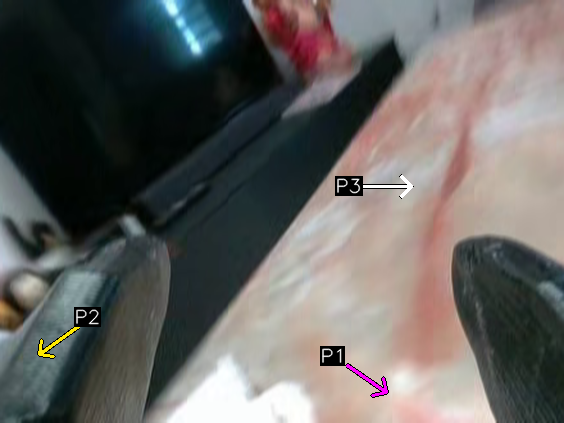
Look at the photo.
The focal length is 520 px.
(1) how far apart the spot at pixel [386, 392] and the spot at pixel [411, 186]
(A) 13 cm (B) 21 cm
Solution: (B)
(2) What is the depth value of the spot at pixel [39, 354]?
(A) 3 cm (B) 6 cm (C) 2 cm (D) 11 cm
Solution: (B)
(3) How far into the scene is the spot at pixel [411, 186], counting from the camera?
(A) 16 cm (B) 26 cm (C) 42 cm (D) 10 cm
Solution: (C)
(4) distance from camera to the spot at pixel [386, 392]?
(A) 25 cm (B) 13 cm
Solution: (A)
